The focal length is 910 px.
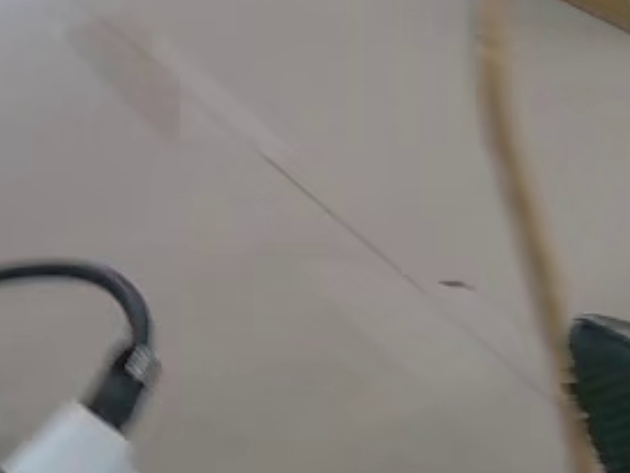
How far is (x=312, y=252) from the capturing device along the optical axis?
404 mm

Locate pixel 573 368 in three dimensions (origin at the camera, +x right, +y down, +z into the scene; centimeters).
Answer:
(2.9, 1.5, 10.9)

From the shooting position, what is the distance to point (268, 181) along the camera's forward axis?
44.4cm

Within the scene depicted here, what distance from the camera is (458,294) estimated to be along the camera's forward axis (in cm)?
38.9

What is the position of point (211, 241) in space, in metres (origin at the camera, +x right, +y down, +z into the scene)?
(-0.047, 0.002, 0.407)

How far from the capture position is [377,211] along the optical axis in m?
0.43

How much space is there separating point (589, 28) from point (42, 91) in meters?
0.34

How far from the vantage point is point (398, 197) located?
1.437ft

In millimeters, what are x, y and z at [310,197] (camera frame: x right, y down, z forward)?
(-3, -18, 436)

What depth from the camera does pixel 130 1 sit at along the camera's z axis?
1.941 ft

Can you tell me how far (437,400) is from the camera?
0.34 metres

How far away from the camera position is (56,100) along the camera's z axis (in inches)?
19.48

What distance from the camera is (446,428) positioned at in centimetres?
33.4
